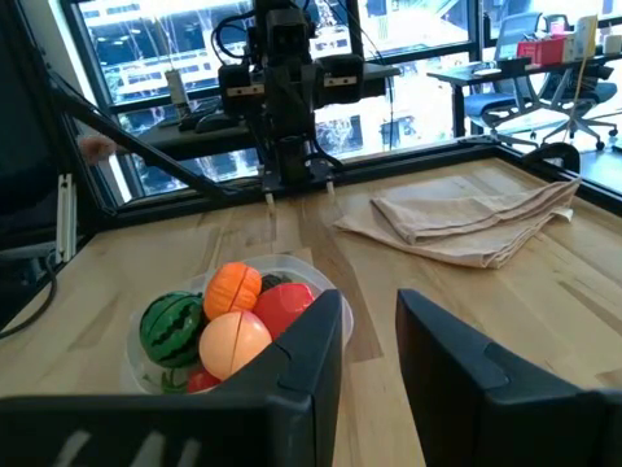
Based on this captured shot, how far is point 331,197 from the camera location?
2.290 feet

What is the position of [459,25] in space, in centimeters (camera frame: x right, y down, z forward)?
(123.1, -172.2, 340.5)

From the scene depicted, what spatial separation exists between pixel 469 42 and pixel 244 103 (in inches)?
138.64

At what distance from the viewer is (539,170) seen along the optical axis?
2.083 ft

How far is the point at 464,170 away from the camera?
70.6cm

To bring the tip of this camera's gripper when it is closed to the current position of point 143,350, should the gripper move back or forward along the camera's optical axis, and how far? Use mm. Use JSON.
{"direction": "forward", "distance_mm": 241}

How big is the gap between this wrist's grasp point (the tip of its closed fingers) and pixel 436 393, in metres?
0.036

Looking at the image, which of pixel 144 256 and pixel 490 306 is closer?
pixel 490 306

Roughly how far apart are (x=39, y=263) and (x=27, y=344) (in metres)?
0.256

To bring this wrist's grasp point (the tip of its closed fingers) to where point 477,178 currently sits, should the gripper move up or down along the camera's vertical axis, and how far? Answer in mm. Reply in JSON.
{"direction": "up", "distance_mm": 108}

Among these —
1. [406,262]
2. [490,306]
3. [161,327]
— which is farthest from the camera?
[406,262]

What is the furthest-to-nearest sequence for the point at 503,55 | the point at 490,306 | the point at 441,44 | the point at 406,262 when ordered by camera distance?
1. the point at 441,44
2. the point at 503,55
3. the point at 406,262
4. the point at 490,306

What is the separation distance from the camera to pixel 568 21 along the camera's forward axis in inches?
117.46

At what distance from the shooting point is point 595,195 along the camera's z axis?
50.2cm

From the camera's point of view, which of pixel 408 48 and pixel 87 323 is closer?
pixel 87 323

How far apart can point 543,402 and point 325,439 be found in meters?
0.043

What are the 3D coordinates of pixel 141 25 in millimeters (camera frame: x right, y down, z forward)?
(-1370, -1692, 3494)

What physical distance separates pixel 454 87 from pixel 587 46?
0.872m

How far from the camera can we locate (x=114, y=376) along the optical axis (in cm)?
36.6

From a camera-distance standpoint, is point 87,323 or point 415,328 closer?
point 415,328

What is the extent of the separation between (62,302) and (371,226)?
0.387 metres

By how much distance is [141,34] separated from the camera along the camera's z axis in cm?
351.6

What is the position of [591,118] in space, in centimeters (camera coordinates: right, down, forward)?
(233.3, -95.4, 334.2)

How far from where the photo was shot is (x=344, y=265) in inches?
18.80

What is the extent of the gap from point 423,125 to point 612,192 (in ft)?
10.301

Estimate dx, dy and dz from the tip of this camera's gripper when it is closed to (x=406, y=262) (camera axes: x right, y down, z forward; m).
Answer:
(0.088, 0.013, 0.350)

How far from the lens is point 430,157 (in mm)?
758
